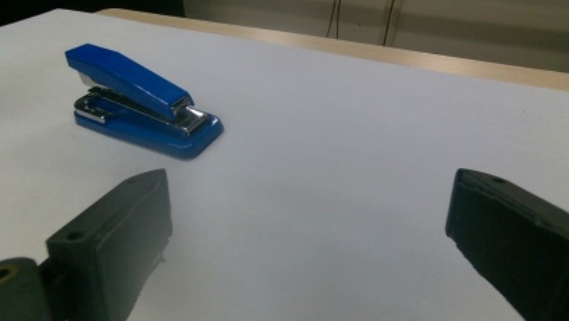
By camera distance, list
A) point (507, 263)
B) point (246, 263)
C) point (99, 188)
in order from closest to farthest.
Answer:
point (507, 263), point (246, 263), point (99, 188)

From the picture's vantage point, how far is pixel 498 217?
0.07m

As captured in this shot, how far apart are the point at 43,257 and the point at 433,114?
297 millimetres

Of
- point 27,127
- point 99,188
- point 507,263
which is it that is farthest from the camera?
point 27,127

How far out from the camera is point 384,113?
0.876ft

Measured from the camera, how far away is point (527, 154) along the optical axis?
0.22 metres

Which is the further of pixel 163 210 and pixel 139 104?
pixel 139 104

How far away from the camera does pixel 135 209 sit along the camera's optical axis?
7.0 centimetres

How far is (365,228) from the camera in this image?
179 mm

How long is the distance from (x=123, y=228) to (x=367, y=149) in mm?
196

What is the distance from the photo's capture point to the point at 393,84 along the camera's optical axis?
0.30m

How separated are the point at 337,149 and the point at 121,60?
18.2cm

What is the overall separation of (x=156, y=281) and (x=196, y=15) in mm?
1684

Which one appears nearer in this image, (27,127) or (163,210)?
(163,210)

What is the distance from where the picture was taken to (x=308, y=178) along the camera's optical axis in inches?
8.28

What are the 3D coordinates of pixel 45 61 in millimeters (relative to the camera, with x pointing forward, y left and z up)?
(362, 292, 121)

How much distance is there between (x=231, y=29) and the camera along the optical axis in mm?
496

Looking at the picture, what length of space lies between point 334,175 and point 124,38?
374mm

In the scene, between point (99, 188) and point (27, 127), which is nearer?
point (99, 188)

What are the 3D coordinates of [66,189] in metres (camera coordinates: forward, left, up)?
(0.205, 0.151, -0.020)

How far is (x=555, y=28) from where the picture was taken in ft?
3.64

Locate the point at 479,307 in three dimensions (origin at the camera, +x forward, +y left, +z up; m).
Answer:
(0.144, -0.093, -0.070)

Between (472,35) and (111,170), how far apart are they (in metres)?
1.44
